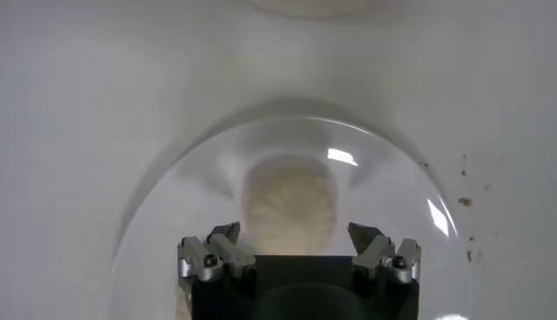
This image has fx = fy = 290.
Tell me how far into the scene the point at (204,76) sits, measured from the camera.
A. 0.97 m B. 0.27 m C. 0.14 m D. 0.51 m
B
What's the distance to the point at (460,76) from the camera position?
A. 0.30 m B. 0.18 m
A
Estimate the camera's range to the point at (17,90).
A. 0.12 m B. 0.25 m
B
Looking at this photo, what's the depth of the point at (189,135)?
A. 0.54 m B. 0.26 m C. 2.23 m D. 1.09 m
B
